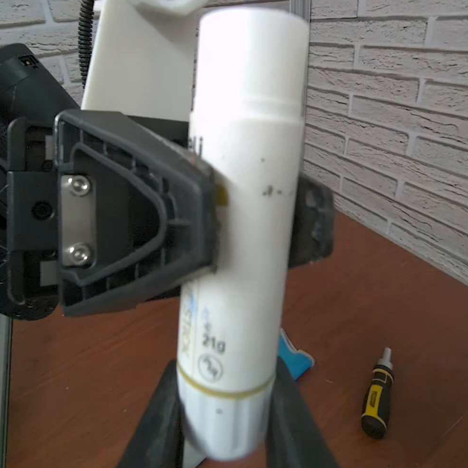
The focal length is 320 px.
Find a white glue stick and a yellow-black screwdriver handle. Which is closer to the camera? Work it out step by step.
White glue stick: at (254, 43), depth ≈ 6.2 cm
Yellow-black screwdriver handle: at (374, 415), depth ≈ 36.5 cm
Compare the depths: 6.2 < 36.5
Closer: white glue stick
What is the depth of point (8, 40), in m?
0.514
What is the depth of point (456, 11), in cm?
49.8
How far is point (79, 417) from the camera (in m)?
0.415
